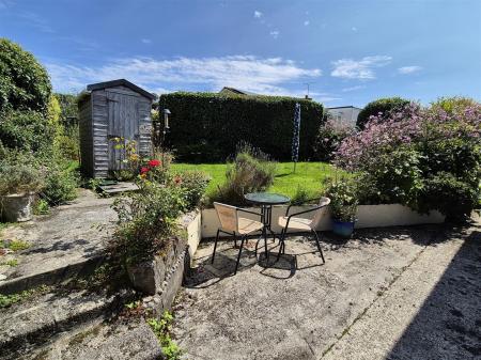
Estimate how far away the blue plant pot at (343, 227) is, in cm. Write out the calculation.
Opposite edges: (331, 227), (354, 227)
Actual size: about 39.7 cm
Size in the image = 354 - 331 = 23 px
Focal length: about 270 px
Distance from the camera = focal length * actual size / size in the image = 270 * 39.7 / 23 = 466.0 cm
